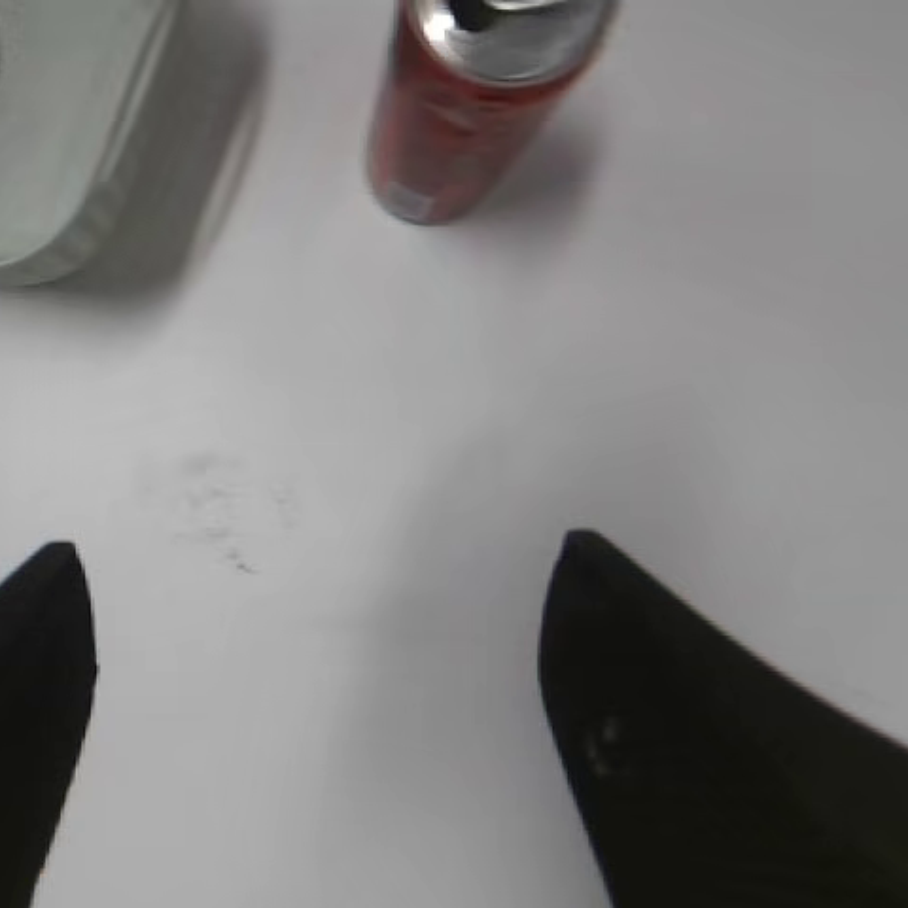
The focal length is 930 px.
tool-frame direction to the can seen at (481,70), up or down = up
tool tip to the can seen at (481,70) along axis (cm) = 13
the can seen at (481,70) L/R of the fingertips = right
